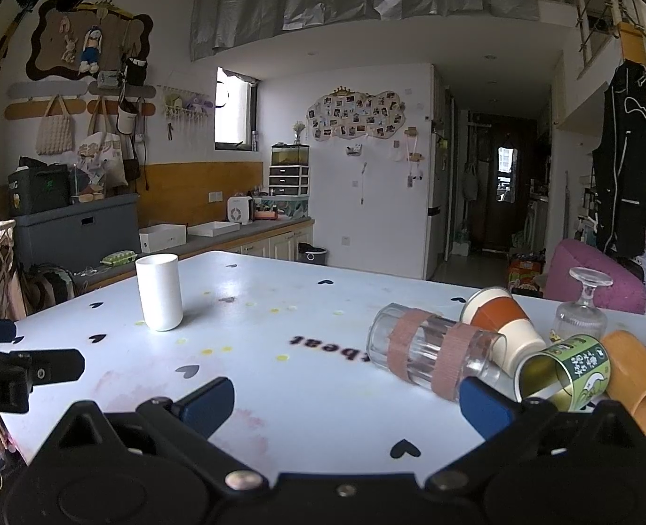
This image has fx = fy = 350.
What distance is the spot at column 274, row 140 from the camera at? [metres]
about 3.31 m
Q: distance between the spot at column 351, row 354 and the spot at column 378, row 225? [metres]
about 2.70 m
what is distance of the orange cup at column 643, row 388 to the camera
[metres]
about 0.20 m
